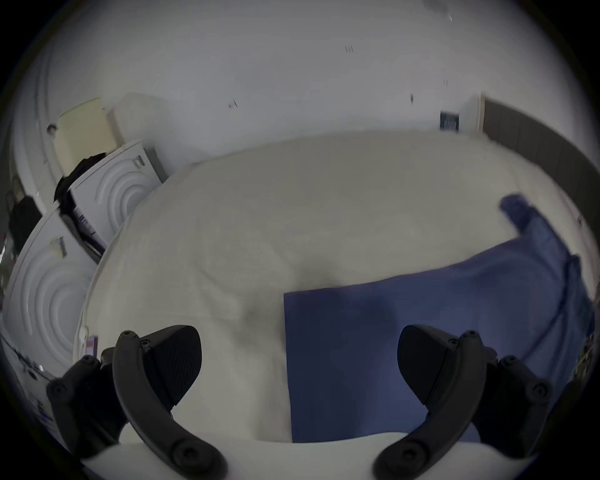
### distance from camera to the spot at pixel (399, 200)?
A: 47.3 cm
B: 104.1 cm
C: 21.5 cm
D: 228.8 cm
C

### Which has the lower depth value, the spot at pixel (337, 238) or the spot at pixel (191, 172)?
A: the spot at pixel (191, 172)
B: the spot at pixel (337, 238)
B

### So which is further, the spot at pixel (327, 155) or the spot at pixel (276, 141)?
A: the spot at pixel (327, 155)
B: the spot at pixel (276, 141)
B

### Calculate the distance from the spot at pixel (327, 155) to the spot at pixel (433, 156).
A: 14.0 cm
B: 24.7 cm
B

